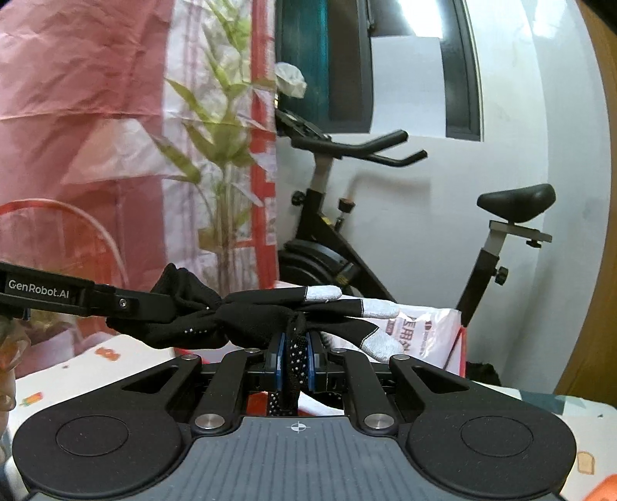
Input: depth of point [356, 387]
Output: About 69 millimeters from the camera.
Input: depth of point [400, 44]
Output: About 956 millimeters from the camera.
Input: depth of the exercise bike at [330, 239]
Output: About 944 millimeters from the camera.
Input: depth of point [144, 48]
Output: About 400 millimeters from the camera.
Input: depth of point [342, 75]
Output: About 1188 millimeters from the camera.
